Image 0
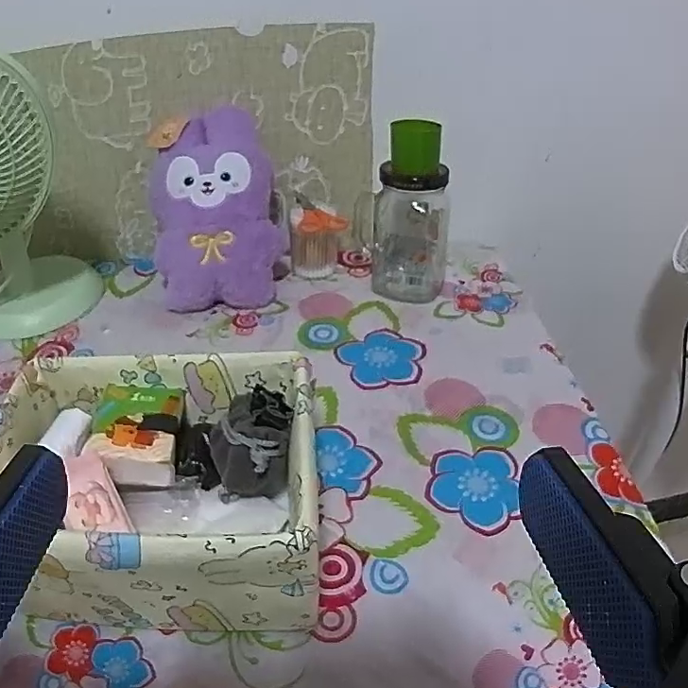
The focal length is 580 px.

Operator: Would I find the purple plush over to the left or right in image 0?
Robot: Left.
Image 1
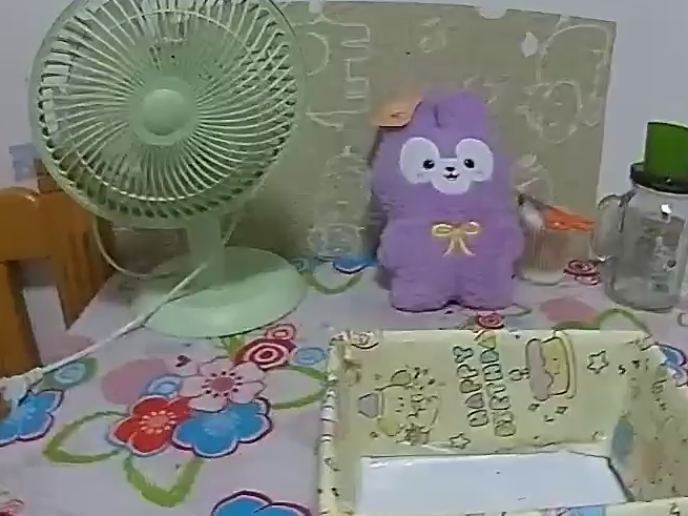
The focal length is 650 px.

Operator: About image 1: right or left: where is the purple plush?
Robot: Right.
